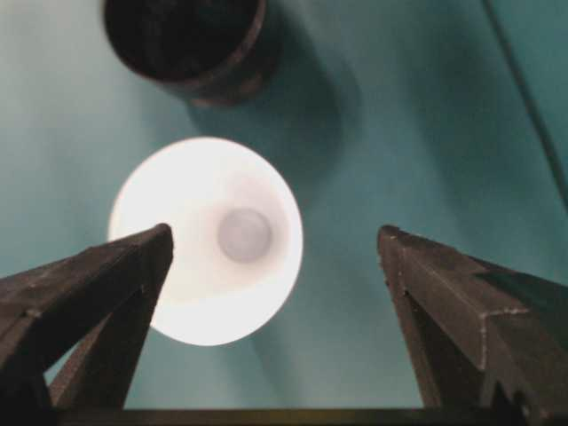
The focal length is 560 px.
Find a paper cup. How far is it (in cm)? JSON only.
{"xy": [206, 239], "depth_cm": 28.1}
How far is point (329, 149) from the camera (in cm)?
28.2
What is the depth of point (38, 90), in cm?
29.8
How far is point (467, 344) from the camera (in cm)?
7.5
